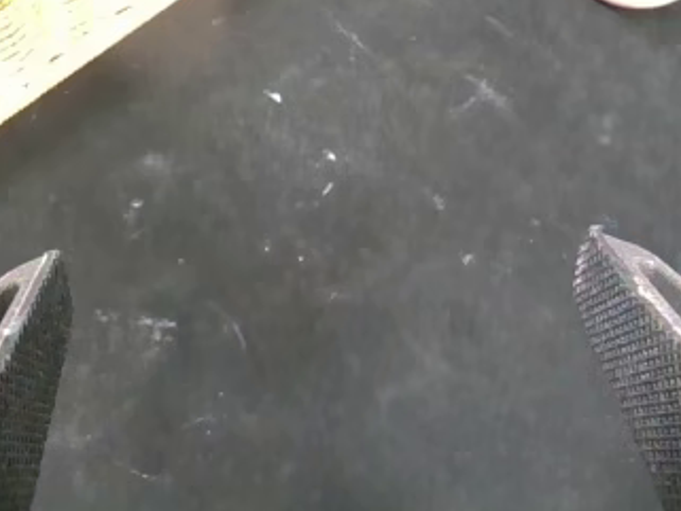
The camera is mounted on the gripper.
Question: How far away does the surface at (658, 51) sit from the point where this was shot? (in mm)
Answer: about 353 mm

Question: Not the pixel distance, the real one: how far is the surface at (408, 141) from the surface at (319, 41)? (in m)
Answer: about 0.064 m

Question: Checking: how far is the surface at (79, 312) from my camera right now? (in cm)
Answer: about 25.7 cm

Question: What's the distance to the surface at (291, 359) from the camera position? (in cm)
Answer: about 26.2 cm

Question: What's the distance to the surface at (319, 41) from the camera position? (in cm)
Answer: about 32.3 cm

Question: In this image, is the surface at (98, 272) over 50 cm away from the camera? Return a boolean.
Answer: false

